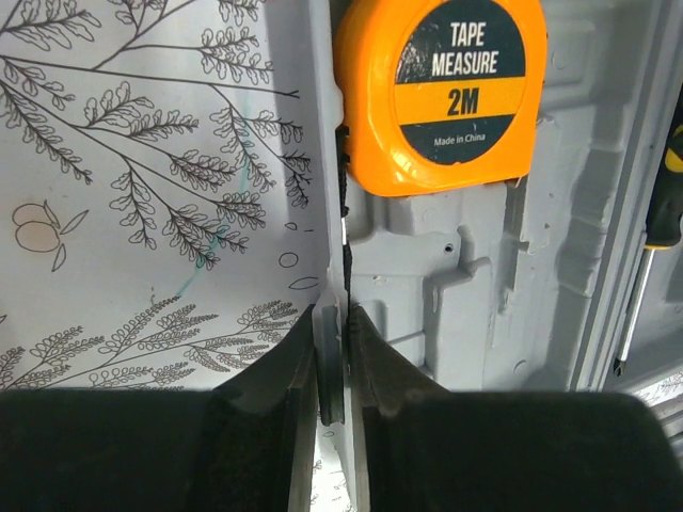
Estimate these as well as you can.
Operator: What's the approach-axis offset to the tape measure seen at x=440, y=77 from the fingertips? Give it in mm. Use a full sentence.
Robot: The forward distance from the fingertips along the tool axis to the tape measure seen at x=440, y=77 is 19 mm.
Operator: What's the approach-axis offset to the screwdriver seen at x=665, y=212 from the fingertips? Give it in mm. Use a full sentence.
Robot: The forward distance from the fingertips along the tool axis to the screwdriver seen at x=665, y=212 is 36 mm.
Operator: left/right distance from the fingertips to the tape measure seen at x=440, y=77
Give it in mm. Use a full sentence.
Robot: The side offset from the fingertips to the tape measure seen at x=440, y=77 works out to 28 mm right.
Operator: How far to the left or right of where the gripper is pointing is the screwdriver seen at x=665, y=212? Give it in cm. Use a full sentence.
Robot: To line the gripper up with the screwdriver seen at x=665, y=212, it needs to move 13 cm right.
